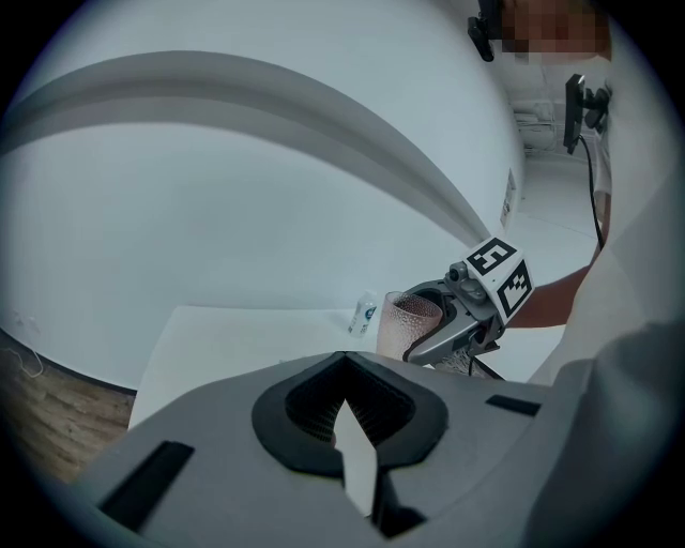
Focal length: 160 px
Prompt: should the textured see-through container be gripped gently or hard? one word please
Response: gently

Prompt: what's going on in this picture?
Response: a fisheye view over a gray gripper shows a person using another gripper with square black and white markers to hold a textured cup-like container at a white table.

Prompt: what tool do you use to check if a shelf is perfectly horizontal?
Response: a spirit level

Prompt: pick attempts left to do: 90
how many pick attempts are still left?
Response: 90 pick attempts

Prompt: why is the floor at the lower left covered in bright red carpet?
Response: it's not red carpet, the floor there looks like brown wood.

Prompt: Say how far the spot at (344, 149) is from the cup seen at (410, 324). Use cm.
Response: 62.8cm

